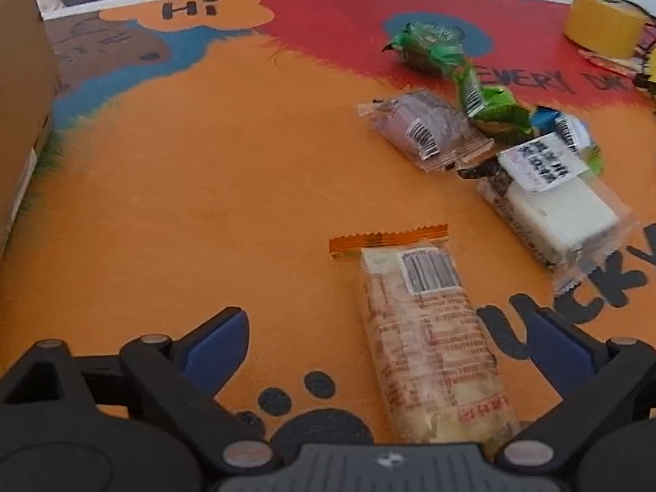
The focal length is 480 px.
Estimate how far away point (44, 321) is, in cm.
15.5
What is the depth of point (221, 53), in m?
0.32
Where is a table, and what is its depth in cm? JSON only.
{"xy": [200, 180], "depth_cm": 22.7}
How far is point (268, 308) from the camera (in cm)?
18.2
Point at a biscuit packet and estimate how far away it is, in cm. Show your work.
Location: (432, 340)
Edge pixels: (374, 368), (485, 329)
Span in the image = √((485 - 374)² + (368 - 329)²) = 118 px
Real span ≈ 4.1 cm
Distance = focal length · real span / span in the image = 480 · 4.1 / 118 = 16.7 cm
